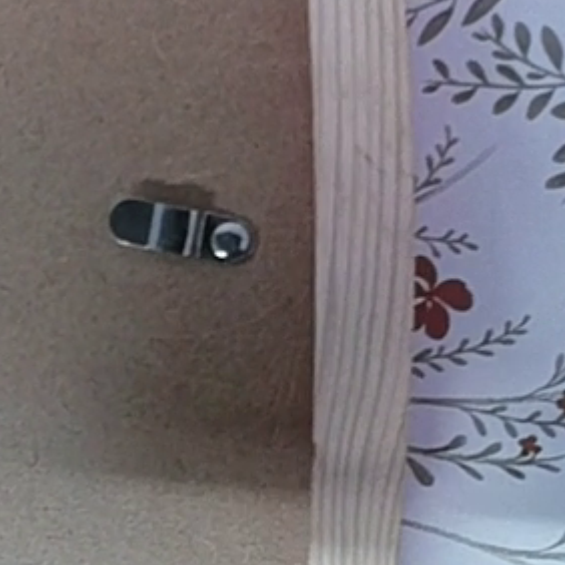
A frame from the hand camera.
What depth does the camera see the small metal turn clip seen at (161, 229) at (cm)? No need to be exact. Spell it out.
Answer: Twelve centimetres.
